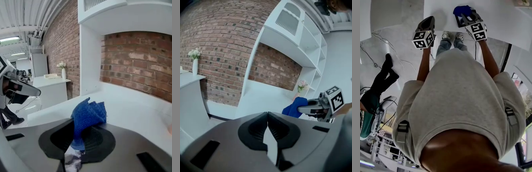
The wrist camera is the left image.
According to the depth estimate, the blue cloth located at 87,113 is 7.5 cm from the camera.
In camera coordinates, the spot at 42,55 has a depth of 168.4 cm.
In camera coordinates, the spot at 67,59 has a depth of 99.9 cm.
